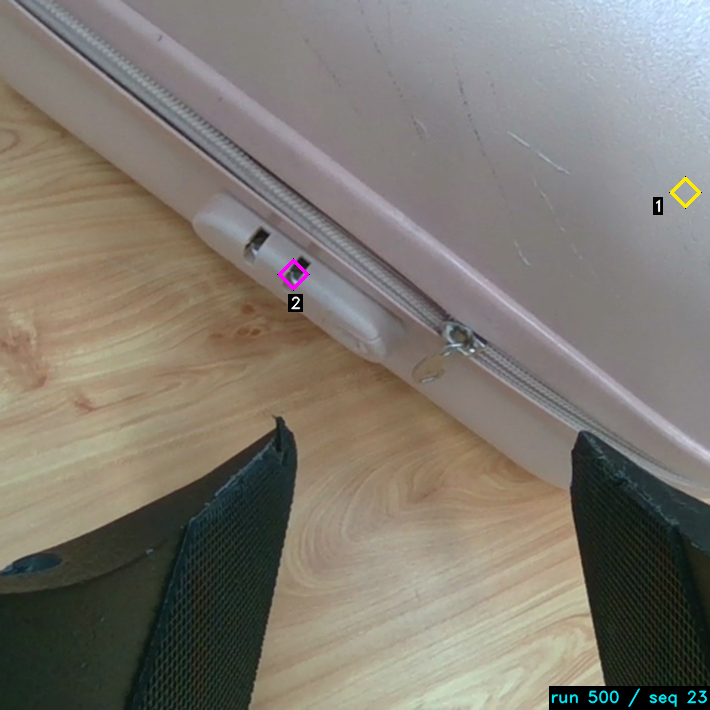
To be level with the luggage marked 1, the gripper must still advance 34 millimeters.
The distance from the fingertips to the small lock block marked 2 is 97 millimeters.
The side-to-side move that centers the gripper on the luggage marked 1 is 54 millimeters to the right.
